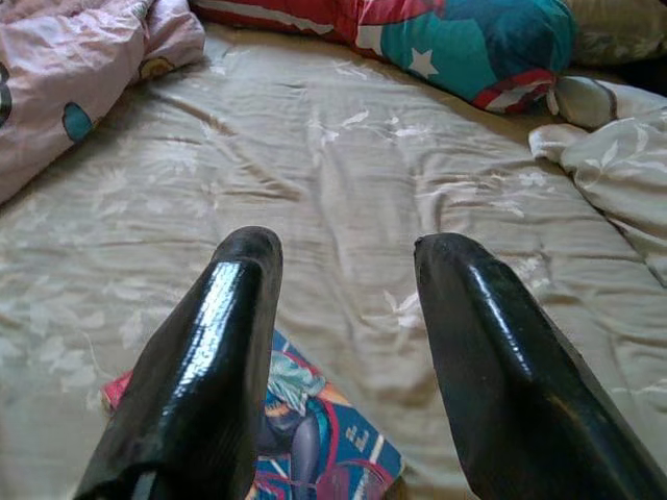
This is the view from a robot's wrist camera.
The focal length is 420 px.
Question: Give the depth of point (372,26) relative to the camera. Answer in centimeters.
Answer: About 81.4 cm

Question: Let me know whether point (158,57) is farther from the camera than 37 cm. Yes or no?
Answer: Yes

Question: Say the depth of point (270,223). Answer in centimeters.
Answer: About 51.7 cm

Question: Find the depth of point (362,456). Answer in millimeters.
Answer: About 312 mm

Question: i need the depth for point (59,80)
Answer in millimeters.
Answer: About 539 mm

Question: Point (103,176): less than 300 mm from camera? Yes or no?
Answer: No

